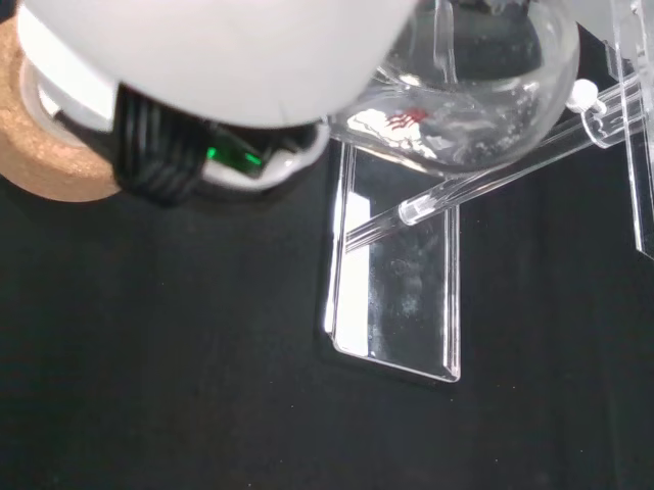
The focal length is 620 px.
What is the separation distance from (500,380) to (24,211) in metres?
0.300

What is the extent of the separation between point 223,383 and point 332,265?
0.095 metres

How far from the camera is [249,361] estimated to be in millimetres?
306

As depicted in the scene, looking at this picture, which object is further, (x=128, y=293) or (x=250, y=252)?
(x=250, y=252)

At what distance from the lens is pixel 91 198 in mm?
277

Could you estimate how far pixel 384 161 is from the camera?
0.404m

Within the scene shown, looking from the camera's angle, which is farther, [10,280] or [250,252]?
[250,252]

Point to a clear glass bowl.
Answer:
(480, 92)

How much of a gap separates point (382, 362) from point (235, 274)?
0.101 metres

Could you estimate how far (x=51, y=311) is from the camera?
258 mm

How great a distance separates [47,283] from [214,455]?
10.4 cm

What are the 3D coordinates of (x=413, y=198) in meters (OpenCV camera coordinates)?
(0.051, -0.029, 0.382)

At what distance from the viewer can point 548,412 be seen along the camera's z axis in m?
0.431

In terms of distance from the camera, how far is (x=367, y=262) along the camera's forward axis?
14.48 inches

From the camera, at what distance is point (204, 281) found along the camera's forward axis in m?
0.304

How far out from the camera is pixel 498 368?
1.360 ft

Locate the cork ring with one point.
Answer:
(41,153)

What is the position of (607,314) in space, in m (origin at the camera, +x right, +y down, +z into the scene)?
(0.226, 0.056, 0.513)

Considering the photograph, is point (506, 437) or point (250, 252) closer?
point (250, 252)
